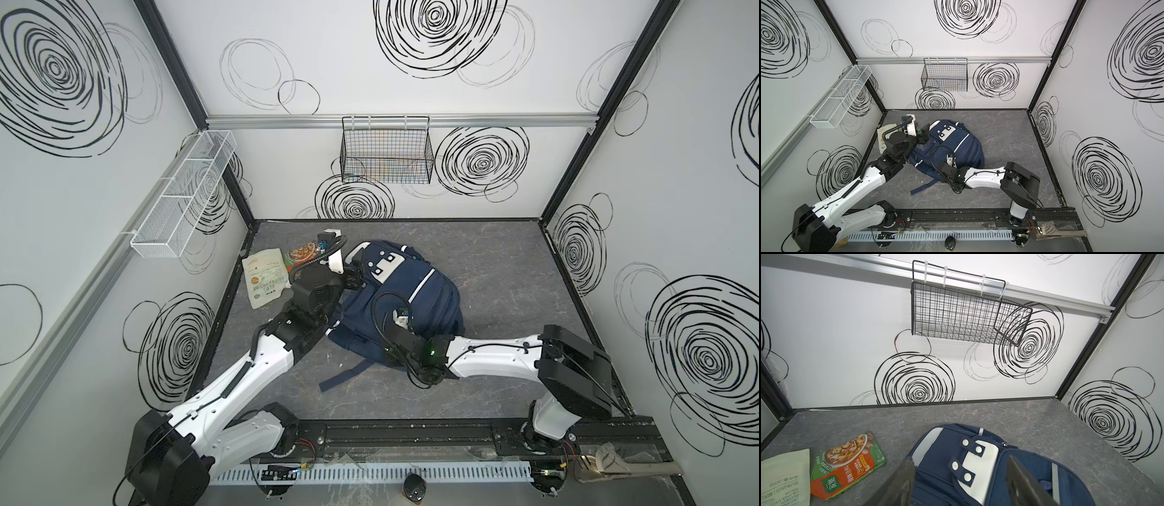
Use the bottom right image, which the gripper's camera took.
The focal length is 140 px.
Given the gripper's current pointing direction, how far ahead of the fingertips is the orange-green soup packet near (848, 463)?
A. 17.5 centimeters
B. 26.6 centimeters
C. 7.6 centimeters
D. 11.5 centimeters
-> A.
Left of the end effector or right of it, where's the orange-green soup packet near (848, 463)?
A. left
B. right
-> A.
